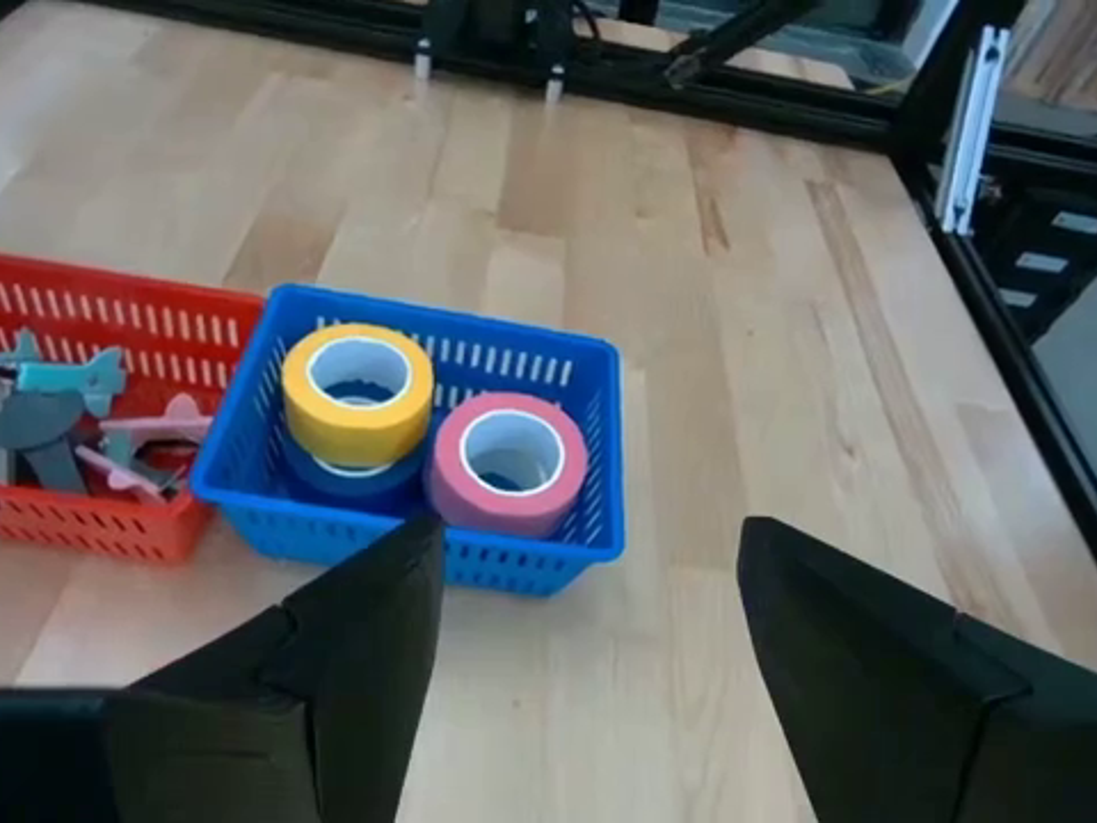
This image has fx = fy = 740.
**Question:** Width of the yellow tape roll seen at (359, 433) please. Round it. Spell it out.
**Answer:** two inches

**Question:** What's the camera depth reading for the pink tape roll seen at (510, 460)? Round it. Spell it out.
**Answer:** twelve inches

**Question:** Of the two, the yellow tape roll seen at (359, 433) and the basket seen at (497, 355), which is closest to the camera?
**Answer:** the yellow tape roll

